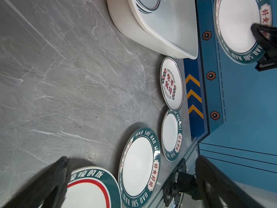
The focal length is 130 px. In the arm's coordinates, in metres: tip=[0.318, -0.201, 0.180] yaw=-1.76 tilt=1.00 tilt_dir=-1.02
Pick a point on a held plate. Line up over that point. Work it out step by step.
Held plate: at (238, 16)
Where the gripper would land: (48, 135)
Offset right in the image ≈ 0.278 m
Offset up in the image ≈ 0.224 m
Image right, in the arm's axes = (cos(yaw), sin(yaw)) = (cos(-1.76), sin(-1.76)) = (-0.188, -0.982)
Image up, in the arm's axes = (-sin(yaw), cos(yaw)) = (0.982, -0.188)
Move = offset right · image right + offset up · image up = 0.278 · (-0.188, -0.982) + 0.224 · (0.982, -0.188) = (0.168, -0.315) m
New position = tip + move = (0.318, -0.201) + (0.168, -0.315) = (0.486, -0.516) m
Distance to move = √(0.168² + (-0.315)²) = 0.357 m
Lined up already (within 0.02 m)? 0.357 ≥ 0.02, so no
